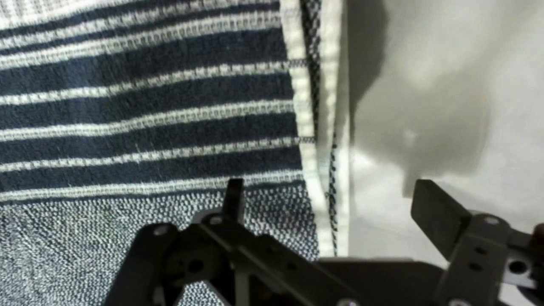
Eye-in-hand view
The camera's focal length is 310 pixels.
From the viewpoint of this photo, the point at <331, 223> is 18.2 cm away.
The direct distance between the point at <510, 233> and the point at <188, 194> works out to 14.6 cm.
Depth comparison of the point at <128, 55> and the point at <510, 233>: the farther is the point at <128, 55>.
Relative to the camera, the point at <188, 194> sits at a depth of 17.5 cm.
Measured point to point, the point at <128, 55> and the point at <59, 222> are 12.6 cm apart.
In camera coordinates, the point at <59, 222> has a depth of 19.8 cm.
